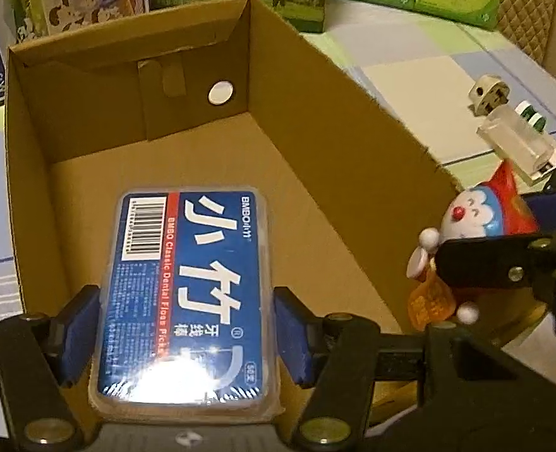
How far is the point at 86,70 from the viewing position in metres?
0.347

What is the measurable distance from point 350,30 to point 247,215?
522mm

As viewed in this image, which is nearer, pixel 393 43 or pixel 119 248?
pixel 119 248

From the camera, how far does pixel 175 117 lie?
16.73 inches

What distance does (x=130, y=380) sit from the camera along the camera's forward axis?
0.122 metres

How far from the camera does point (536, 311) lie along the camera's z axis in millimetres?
185

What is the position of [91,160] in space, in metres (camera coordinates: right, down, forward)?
(-0.169, -0.059, 0.405)

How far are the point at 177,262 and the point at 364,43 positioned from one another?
1.712 feet

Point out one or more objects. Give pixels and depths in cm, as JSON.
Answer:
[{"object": "open cardboard box", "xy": [357, 135], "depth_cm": 30.5}, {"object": "dental floss pick case", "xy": [183, 299], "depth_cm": 13.6}]

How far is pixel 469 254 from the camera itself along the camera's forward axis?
0.165m

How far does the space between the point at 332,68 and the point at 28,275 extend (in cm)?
22.8

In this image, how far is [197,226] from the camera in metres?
0.151

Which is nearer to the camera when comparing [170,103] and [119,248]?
[119,248]

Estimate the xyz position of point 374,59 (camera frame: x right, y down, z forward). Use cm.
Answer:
(12.5, -20.1, 55.4)

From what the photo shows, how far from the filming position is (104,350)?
12.6 cm

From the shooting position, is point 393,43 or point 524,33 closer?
point 393,43

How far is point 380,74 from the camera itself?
534 mm

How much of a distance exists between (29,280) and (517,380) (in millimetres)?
189
